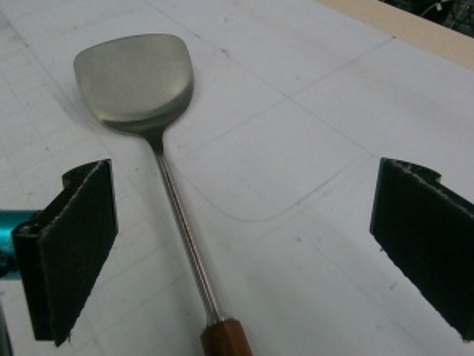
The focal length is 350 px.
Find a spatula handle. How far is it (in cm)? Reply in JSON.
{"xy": [223, 337], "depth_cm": 13.6}
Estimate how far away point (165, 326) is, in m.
0.15
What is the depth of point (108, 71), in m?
0.24
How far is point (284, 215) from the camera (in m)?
0.19
